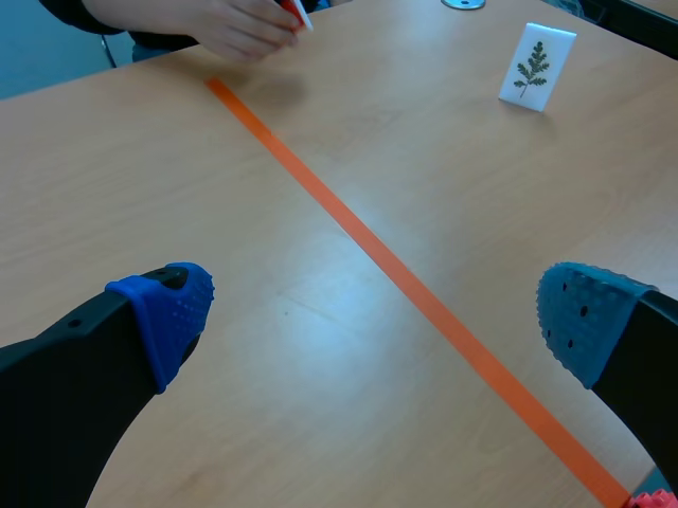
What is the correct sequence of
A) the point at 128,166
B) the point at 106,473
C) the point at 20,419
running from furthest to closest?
the point at 128,166, the point at 106,473, the point at 20,419

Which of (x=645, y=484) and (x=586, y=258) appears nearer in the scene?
(x=645, y=484)

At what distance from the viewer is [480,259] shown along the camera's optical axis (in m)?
0.379

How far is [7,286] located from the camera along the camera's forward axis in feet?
1.135

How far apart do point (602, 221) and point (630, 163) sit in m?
0.115

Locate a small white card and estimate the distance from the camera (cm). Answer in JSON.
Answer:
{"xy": [537, 66], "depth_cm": 48.9}

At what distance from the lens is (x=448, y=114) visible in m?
0.511

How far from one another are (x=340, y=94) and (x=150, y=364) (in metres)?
0.500

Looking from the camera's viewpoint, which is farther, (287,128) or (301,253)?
(287,128)

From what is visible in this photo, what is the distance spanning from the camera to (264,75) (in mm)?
548

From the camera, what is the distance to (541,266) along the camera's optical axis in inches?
14.84

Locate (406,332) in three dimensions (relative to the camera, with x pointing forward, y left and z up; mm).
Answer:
(332, -50, -56)

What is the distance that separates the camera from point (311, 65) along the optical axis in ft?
1.860

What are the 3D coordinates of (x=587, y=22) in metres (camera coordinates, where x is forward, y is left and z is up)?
(0.679, -0.403, 0.396)

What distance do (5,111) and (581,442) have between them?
2.182ft

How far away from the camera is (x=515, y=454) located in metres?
0.280

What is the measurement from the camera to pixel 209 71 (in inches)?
21.63

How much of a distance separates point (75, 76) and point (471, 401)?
42.52 inches
